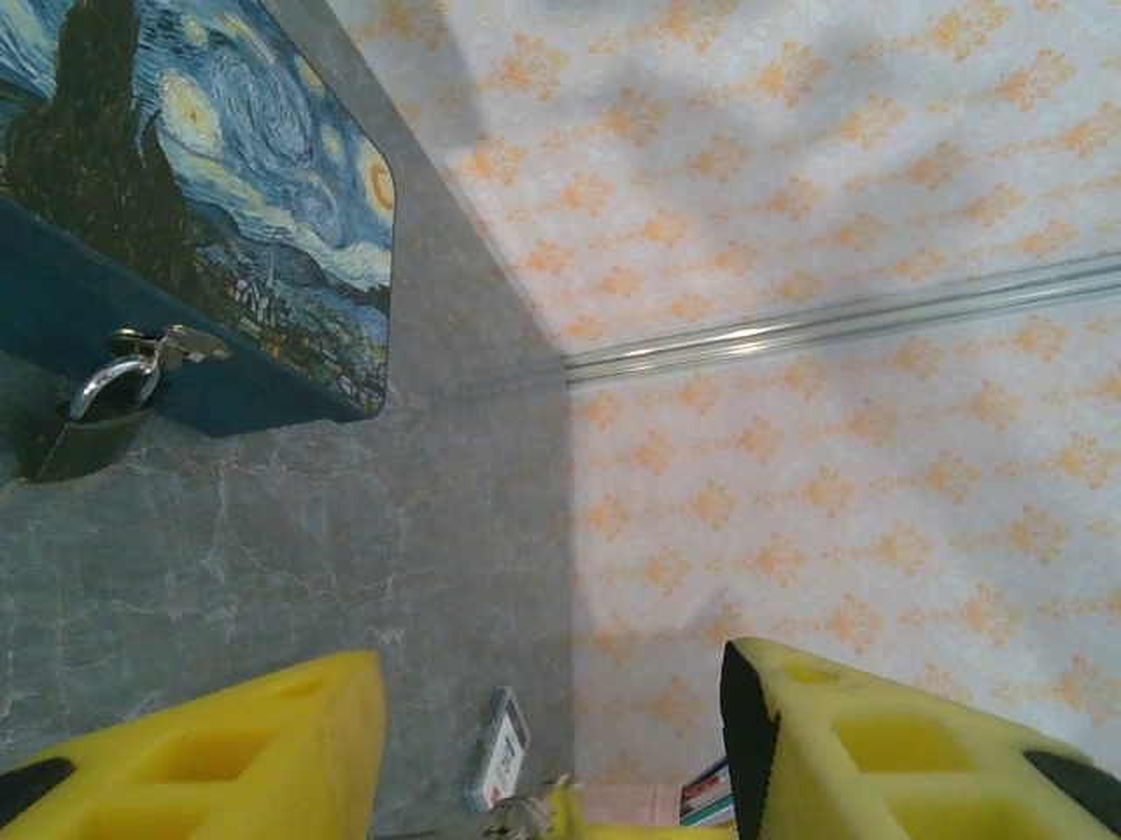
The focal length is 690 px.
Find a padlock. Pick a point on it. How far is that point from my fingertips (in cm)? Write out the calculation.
Where the fingertips would meet: at (560, 676), depth ≈ 9.4 cm
Padlock: at (88, 433), depth ≈ 20.7 cm
Ahead = object depth - fingertip depth = 20.7 - 9.4 = 11.3 cm
Right of the fingertips ≈ -14.2 cm
Down from the fingertips ≈ -3.1 cm
Total distance = sqrt(ahead^2 + right^2 + down^2) = sqrt(11.3^2 + (-14.2)^2 + (-3.1)^2) = 18.4 cm
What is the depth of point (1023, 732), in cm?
6.6
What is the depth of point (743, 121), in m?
0.570
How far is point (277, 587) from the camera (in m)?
0.312
